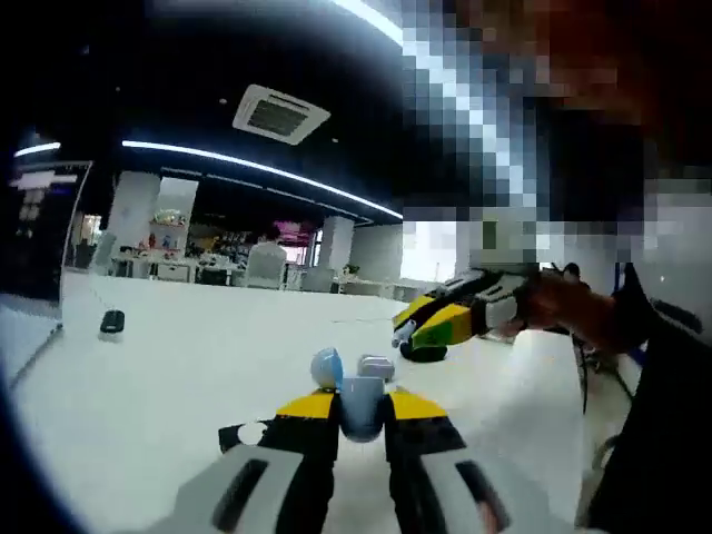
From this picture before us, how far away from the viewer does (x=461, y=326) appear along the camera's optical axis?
0.531 ft

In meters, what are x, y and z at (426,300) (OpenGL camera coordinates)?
(0.060, -0.018, -0.206)

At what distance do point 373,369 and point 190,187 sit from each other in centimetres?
420.1

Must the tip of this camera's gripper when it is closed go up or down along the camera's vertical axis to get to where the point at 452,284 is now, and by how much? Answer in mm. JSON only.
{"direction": "up", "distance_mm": 48}

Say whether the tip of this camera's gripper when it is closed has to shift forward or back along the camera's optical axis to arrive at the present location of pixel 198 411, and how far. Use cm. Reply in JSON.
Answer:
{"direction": "forward", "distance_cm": 2.1}

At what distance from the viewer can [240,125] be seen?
79.50 inches

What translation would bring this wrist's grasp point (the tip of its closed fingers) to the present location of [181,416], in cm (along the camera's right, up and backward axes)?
(-14.7, -6.2, -0.3)

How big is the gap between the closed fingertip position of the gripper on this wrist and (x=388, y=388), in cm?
16.6

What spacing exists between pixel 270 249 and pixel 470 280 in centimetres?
254.7

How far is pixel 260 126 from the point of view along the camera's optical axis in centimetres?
209.5

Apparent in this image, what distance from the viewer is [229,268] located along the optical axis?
289.7 cm

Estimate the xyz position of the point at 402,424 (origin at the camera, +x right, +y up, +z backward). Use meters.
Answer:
(0.015, -0.053, -0.074)

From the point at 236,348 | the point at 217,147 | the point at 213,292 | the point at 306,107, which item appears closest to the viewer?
the point at 236,348

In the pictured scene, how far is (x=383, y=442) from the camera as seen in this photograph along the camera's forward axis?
16.0cm

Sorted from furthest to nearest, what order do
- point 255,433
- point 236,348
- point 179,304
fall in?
point 179,304 → point 236,348 → point 255,433

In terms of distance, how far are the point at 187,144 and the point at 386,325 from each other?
3848 mm

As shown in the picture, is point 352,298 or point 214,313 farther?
point 352,298

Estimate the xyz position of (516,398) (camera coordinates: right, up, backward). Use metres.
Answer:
(0.205, -0.154, -0.229)

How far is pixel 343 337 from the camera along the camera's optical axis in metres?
0.47

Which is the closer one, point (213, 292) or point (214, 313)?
point (214, 313)

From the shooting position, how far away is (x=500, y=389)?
260 mm

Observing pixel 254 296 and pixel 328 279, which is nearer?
pixel 254 296

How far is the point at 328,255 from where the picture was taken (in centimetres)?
614.0

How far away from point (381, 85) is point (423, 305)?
91.79 inches

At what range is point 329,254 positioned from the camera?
6.06m

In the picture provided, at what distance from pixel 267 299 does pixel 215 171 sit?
14.576ft

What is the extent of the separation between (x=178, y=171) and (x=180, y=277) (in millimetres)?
2996
